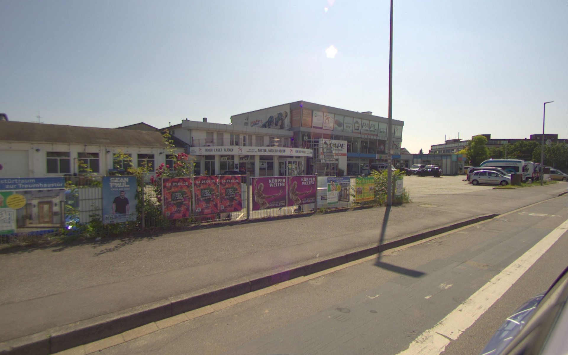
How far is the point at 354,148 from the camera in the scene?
56174 millimetres

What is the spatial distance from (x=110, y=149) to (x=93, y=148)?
144 cm

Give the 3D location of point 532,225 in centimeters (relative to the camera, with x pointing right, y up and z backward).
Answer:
(763, -148, -886)

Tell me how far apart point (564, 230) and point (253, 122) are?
1813 inches

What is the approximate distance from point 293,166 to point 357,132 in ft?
77.6

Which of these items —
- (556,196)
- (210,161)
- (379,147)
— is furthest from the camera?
(379,147)

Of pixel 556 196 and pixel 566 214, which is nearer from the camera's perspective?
pixel 566 214

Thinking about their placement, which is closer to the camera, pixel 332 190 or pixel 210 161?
pixel 332 190

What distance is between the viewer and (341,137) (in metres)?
52.6

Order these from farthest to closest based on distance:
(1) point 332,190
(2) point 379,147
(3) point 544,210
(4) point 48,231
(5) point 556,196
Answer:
(2) point 379,147 > (5) point 556,196 > (3) point 544,210 > (1) point 332,190 > (4) point 48,231

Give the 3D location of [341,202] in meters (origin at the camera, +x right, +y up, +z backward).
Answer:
(2.12, -0.95, -10.18)

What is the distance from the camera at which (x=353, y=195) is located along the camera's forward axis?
10330 mm

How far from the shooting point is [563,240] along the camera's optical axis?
683 centimetres

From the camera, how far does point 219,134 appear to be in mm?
36749

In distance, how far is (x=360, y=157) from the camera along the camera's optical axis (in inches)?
2140

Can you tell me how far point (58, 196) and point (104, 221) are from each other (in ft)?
2.74

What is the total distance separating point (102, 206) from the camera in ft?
17.8

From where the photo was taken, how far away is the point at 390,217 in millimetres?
8659

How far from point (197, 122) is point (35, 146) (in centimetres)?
1478

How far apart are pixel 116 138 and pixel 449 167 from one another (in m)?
59.0

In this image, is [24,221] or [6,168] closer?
[24,221]

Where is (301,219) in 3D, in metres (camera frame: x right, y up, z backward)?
(0.56, -1.15, -7.76)

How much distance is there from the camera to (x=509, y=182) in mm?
30754
